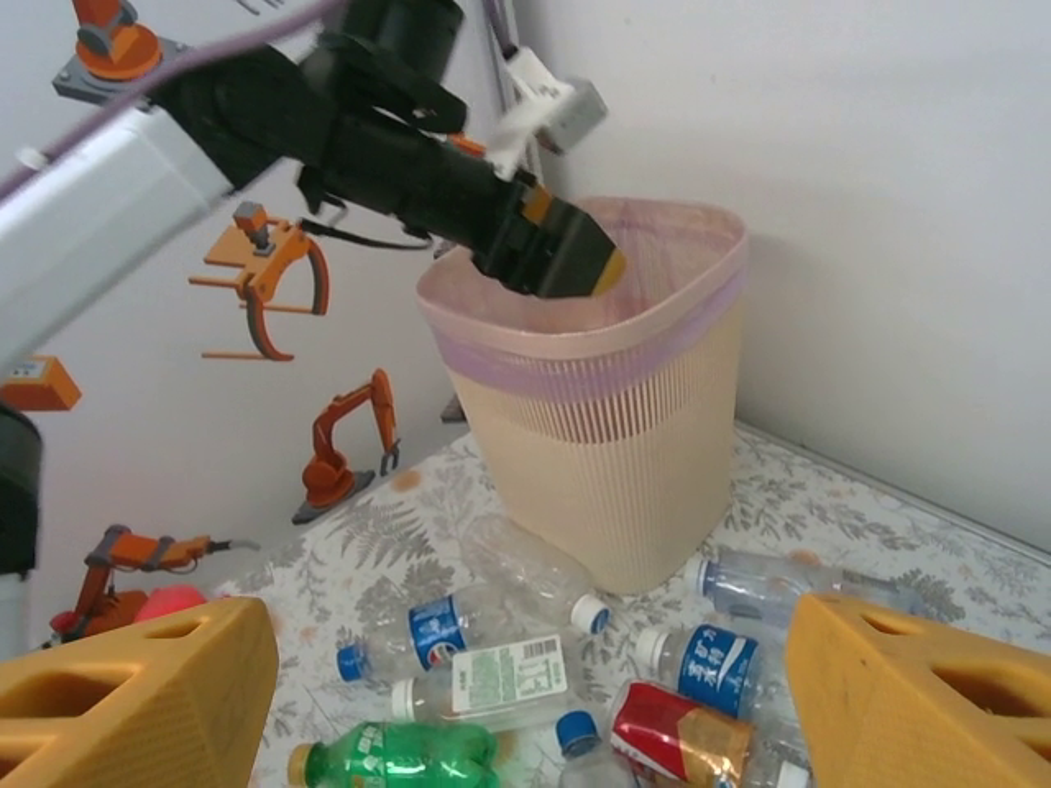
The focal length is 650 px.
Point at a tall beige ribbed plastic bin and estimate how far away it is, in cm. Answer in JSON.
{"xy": [600, 444], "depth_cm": 50.3}
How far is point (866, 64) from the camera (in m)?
0.54
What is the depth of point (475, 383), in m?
0.54
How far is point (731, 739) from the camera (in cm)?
43.3
